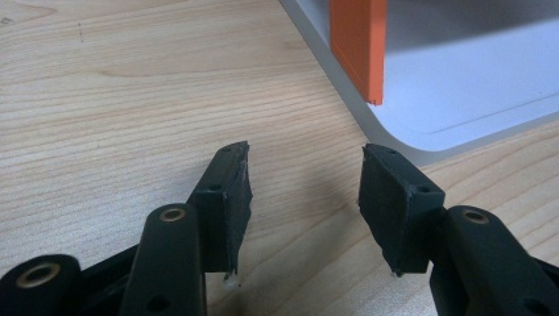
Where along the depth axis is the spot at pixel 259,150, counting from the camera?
about 12.0 cm
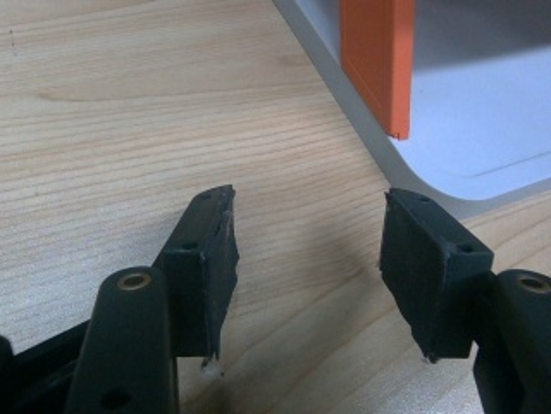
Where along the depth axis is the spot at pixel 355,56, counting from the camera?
about 13.1 cm
